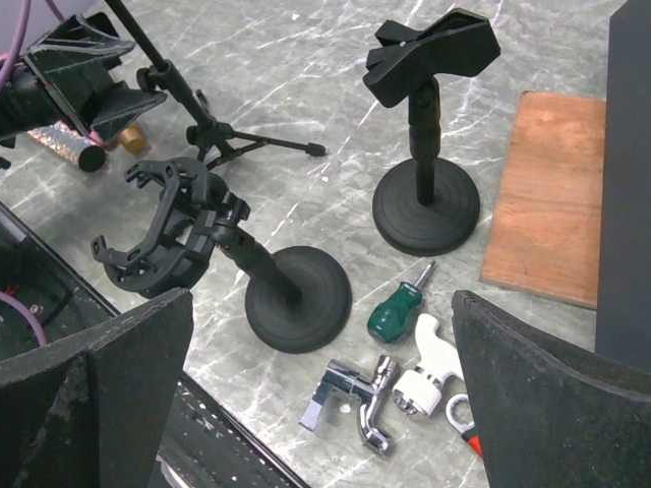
As for the point at 346,320 and the point at 49,178, the farther away is the point at 49,178.
The photo places the point at 645,333 at a depth of 31.2 cm.
The point at 27,179 lies at roughly 59.6 cm from the camera.
Measured from the camera, the point at 418,434 is 39.0 cm away.
The distance from the camera to the point at 347,147 is 50.8 cm.
